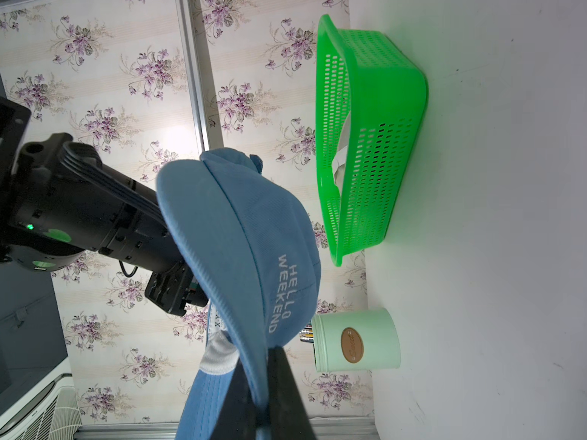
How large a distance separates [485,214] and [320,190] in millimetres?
420

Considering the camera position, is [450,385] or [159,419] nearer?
[450,385]

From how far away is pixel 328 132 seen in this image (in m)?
0.574

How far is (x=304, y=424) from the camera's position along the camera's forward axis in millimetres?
62

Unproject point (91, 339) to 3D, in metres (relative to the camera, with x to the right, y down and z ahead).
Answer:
(-0.639, 0.356, 0.742)

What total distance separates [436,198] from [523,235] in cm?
11.6

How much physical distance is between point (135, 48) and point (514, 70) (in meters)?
0.773

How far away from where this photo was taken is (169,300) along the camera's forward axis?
188mm

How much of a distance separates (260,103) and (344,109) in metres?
0.233

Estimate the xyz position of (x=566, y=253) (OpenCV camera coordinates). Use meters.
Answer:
(0.175, 0.020, 0.187)

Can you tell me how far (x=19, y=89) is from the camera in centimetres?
61.8

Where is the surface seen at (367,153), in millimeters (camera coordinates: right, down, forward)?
(92, -80, 338)

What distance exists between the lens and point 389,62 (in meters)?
0.318

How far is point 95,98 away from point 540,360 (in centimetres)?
93.2

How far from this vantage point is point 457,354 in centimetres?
32.2

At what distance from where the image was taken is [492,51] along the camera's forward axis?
222mm

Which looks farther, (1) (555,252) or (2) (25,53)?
(2) (25,53)

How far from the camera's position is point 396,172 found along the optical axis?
0.381 m

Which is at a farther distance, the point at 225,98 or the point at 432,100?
the point at 225,98

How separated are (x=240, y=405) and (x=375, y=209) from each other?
394 millimetres

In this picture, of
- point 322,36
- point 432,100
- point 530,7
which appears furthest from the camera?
point 322,36

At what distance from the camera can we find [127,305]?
0.729 m

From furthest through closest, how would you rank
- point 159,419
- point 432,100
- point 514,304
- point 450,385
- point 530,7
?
point 159,419 → point 450,385 → point 432,100 → point 514,304 → point 530,7
